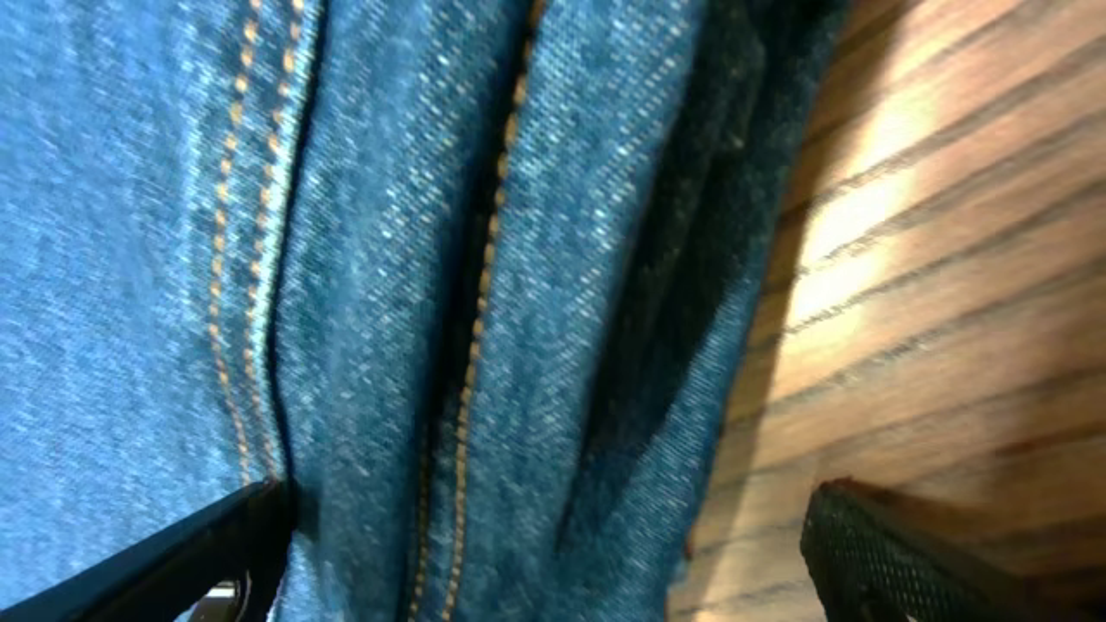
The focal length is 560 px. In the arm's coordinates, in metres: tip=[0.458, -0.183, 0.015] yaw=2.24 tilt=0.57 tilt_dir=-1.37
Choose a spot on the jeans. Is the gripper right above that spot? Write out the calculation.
Jeans: pixel (424, 365)
Going straight down, the gripper lands at: (546, 514)
Error right in the picture: about -0.006 m
Error up in the picture: about 0.031 m
Picture right, in the arm's axes = (cos(yaw), sin(yaw)) = (cos(2.24), sin(2.24)) = (-0.620, 0.784)
Picture up, in the arm's axes = (-sin(yaw), cos(yaw)) = (-0.784, -0.620)
Move = error right * picture right + error up * picture up = -0.006 * (-0.620, 0.784) + 0.031 * (-0.784, -0.620) = (-0.021, -0.024) m
New position = tip + move = (0.458, -0.183) + (-0.021, -0.024) = (0.437, -0.207) m
Distance to move = sqrt((-0.021)^2 + (-0.024)^2) = 0.032 m
Lined up (within 0.02 m)? 0.032 >= 0.02, so no
